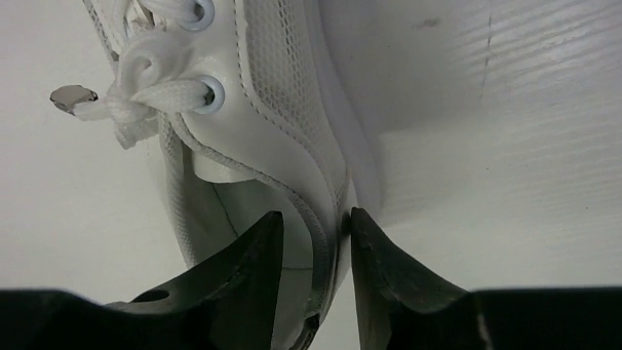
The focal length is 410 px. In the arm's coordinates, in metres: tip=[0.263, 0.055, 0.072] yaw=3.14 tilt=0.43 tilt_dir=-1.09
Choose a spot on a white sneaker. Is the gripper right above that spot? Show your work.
White sneaker: pixel (201, 2)
Where the gripper would land: (316, 217)
Gap right in the image: about -0.021 m
Gap up in the image: about 0.076 m
Image right, in the arm's axes = (cos(yaw), sin(yaw)) = (cos(3.14), sin(3.14)) = (-1.000, 0.002)
Image up, in the arm's axes = (-sin(yaw), cos(yaw)) = (-0.002, -1.000)
Move = gap right * image right + gap up * image up = -0.021 * (-1.000, 0.002) + 0.076 * (-0.002, -1.000) = (0.021, -0.076) m
Target = tip + move = (0.263, 0.055) + (0.021, -0.076) = (0.284, -0.021) m
Length of the move = sqrt(0.021^2 + (-0.076)^2) = 0.079 m
Lined up (within 0.02 m)? 0.079 >= 0.02, so no
